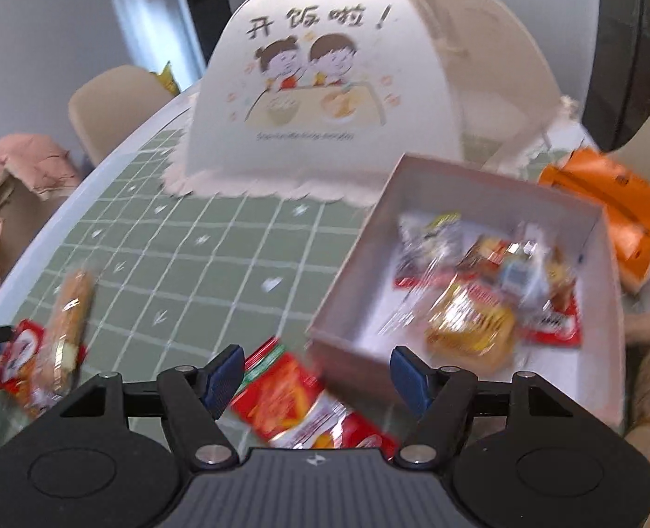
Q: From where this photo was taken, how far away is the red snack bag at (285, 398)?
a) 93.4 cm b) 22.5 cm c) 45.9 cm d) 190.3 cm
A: b
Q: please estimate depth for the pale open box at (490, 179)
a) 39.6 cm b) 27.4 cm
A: b
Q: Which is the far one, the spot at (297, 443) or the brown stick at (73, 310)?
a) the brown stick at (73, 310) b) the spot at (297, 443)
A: a
